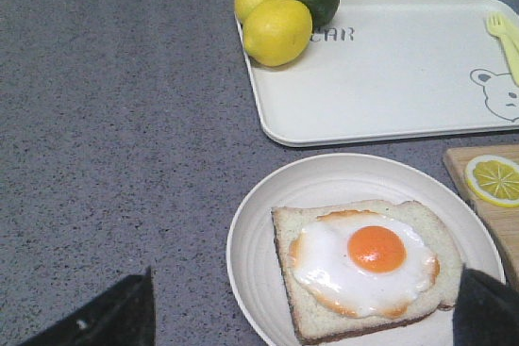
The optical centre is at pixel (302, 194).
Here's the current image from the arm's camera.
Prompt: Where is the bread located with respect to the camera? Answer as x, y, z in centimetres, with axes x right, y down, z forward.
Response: [1.0, 8.5, 29.9]

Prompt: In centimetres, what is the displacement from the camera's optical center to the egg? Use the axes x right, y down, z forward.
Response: [4.3, 4.8, 32.4]

